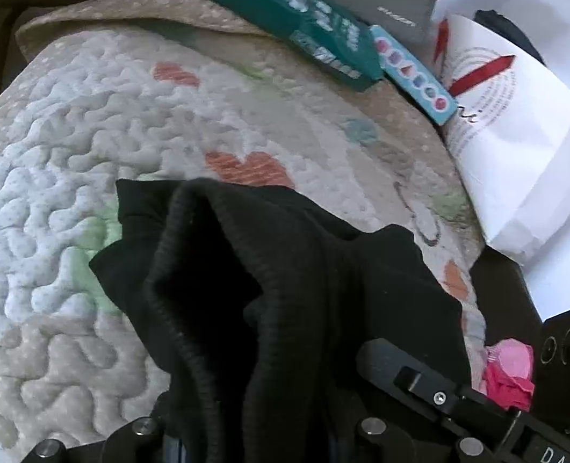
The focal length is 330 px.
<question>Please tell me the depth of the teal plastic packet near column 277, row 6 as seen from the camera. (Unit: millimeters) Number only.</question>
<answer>317</answer>
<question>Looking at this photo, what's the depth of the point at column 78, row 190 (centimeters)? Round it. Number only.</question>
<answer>16</answer>
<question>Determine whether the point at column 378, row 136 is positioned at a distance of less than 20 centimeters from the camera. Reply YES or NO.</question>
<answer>NO</answer>
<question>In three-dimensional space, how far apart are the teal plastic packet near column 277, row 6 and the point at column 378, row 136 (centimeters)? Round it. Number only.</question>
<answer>24</answer>
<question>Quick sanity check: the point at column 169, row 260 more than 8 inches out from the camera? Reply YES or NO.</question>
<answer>NO</answer>
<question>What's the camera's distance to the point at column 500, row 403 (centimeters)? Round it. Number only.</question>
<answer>35</answer>
